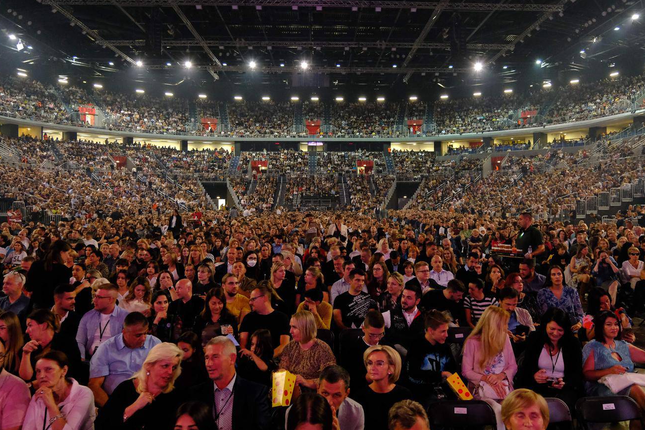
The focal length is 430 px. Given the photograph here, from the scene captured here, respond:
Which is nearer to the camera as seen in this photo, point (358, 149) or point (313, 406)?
point (313, 406)

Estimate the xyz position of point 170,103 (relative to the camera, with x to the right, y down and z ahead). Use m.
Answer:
(-13.94, -10.31, 40.22)

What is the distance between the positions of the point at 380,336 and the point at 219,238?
23.8ft

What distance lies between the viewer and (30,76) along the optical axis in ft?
107

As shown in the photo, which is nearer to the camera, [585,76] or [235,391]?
[235,391]

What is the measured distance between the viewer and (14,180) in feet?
64.5

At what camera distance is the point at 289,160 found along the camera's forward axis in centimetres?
3773

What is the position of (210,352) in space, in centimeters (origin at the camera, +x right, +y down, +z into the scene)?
(-72, 89, 289)

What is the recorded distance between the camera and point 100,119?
35689 mm

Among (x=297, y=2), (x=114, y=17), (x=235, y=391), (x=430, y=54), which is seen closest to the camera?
(x=235, y=391)

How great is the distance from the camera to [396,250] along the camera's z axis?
8098 mm

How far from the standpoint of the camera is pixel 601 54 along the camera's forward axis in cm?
2652

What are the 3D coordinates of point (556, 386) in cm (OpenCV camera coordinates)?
(193, 141, 347)

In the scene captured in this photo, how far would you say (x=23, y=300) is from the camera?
5148 millimetres

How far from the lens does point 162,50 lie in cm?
1868

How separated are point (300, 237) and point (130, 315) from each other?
849cm

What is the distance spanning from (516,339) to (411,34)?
19.3 m

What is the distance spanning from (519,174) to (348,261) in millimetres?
24500

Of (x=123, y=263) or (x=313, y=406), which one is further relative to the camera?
(x=123, y=263)

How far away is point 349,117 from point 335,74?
9843 mm

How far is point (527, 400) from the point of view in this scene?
2.35m

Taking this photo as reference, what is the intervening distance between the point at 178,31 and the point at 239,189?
13753 mm

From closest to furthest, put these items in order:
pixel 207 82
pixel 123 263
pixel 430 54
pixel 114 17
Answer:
pixel 123 263 → pixel 114 17 → pixel 430 54 → pixel 207 82
